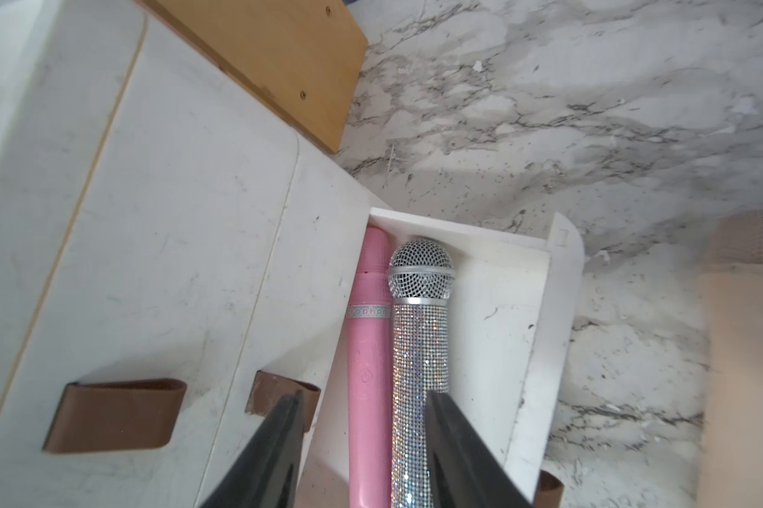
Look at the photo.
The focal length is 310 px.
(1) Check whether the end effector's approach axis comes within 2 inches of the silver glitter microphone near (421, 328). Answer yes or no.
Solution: no
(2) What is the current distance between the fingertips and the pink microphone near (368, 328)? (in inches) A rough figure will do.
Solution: around 6 inches
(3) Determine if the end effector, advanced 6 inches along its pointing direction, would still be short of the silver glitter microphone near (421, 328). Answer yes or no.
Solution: no
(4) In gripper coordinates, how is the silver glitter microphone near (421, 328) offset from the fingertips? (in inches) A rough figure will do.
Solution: 2 inches right, then 2 inches down, then 4 inches forward
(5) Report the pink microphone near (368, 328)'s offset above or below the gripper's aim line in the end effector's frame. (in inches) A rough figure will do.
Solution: 3 inches down
